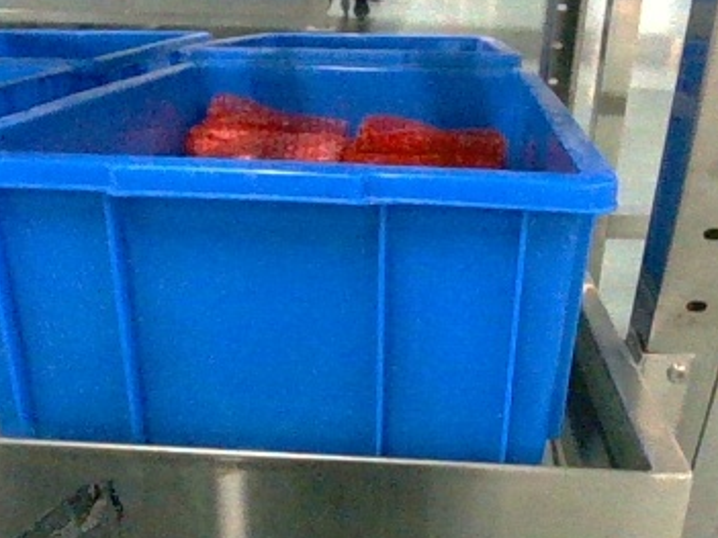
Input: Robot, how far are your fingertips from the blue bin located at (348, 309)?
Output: 0.310 meters
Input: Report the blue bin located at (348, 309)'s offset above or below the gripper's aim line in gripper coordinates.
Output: 0.128 meters down
